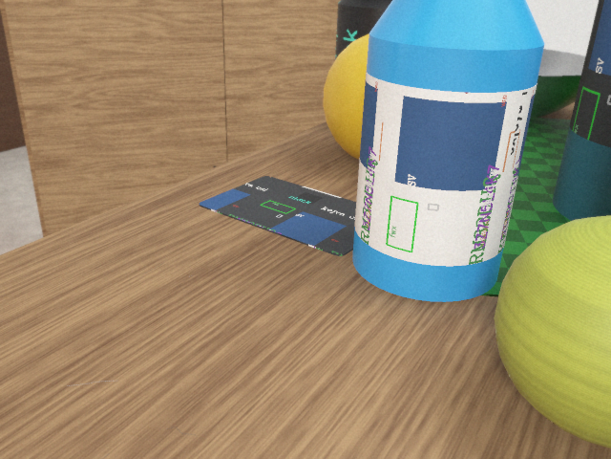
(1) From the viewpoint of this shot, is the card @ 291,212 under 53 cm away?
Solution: yes
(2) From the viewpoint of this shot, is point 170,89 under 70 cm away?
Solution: no
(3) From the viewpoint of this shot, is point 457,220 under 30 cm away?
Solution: yes
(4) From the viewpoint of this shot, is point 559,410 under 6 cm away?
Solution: no
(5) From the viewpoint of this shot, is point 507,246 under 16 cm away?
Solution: no
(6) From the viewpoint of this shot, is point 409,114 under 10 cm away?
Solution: no
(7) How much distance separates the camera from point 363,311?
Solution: 20.4 cm
